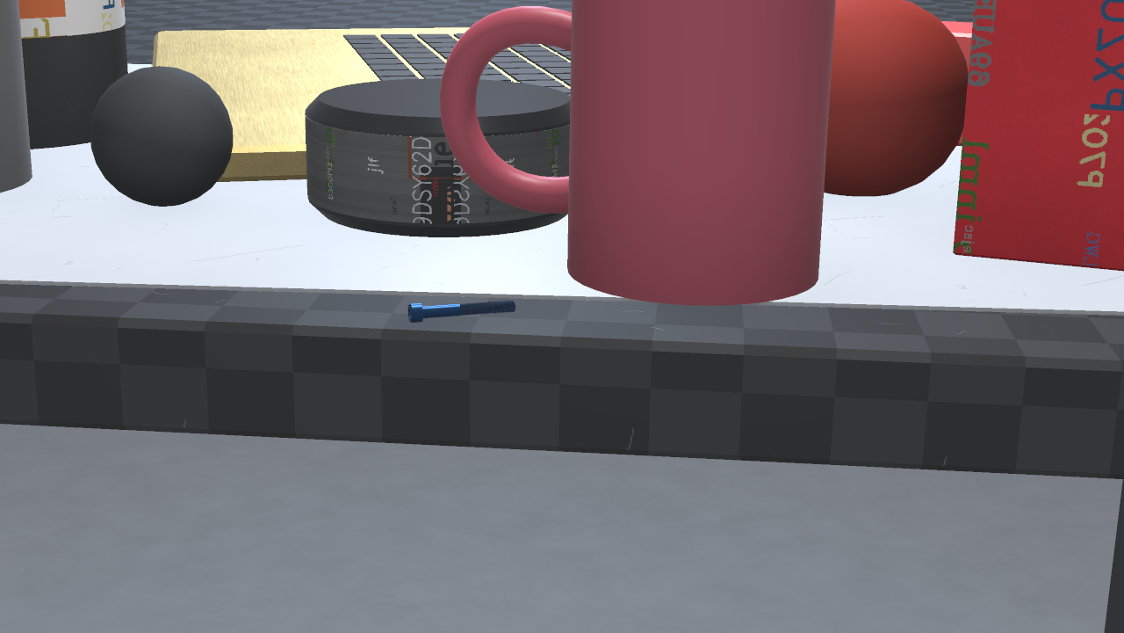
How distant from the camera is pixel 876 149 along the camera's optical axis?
1.637ft

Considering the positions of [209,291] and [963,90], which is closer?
[209,291]

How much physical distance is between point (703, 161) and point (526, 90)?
0.128m

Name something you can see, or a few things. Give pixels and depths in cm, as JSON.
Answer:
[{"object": "can", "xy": [413, 164], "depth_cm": 45.9}, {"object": "mug", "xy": [672, 141], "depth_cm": 39.4}]

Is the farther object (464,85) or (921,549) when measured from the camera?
(921,549)

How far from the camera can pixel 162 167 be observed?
480 mm

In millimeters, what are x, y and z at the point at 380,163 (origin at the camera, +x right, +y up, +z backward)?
(-52, 43, -461)

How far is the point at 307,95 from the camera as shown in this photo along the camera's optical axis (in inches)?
25.27

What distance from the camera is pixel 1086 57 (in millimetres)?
431

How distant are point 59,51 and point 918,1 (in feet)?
2.548

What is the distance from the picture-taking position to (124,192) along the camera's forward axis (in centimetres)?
49.1

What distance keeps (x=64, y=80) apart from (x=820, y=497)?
1609 mm

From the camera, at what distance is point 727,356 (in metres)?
0.376

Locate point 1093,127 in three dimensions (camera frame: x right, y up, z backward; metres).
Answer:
(0.143, 0.051, -0.435)

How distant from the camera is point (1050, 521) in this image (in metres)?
2.016

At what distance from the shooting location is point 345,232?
1.550 feet

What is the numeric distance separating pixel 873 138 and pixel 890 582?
1421mm
